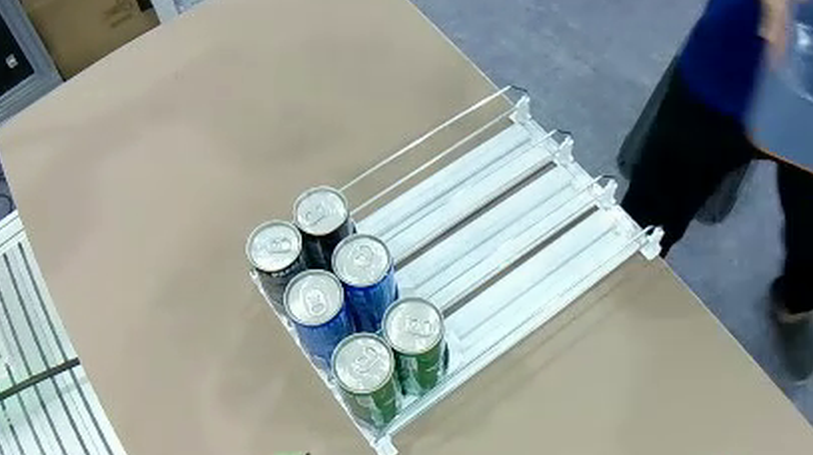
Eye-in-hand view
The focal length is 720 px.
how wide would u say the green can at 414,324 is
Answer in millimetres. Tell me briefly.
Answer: The real width of the green can at 414,324 is roughly 43mm.
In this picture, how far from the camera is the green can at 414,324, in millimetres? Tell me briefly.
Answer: The green can at 414,324 lies at roughly 595mm from the camera.
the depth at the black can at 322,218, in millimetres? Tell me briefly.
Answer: The range from the camera to the black can at 322,218 is 648mm.
